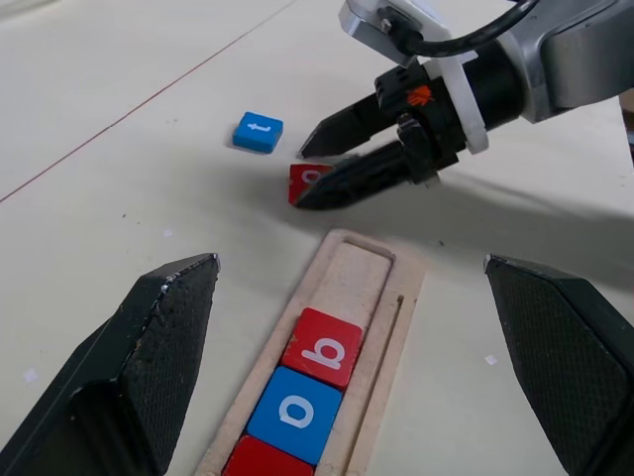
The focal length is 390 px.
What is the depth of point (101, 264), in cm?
19.8
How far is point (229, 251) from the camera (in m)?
0.217
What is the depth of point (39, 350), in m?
0.165
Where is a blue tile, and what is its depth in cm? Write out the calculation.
Pixel: (293, 416)
Opposite edges: (262, 397), (330, 430)
Size in the image = √((330 − 262)² + (430 − 397)²) = 76 px
Actual size ≈ 3.1 cm
Depth = focal length × actual size / size in the image = 390 × 3.1 / 76 = 15.9 cm
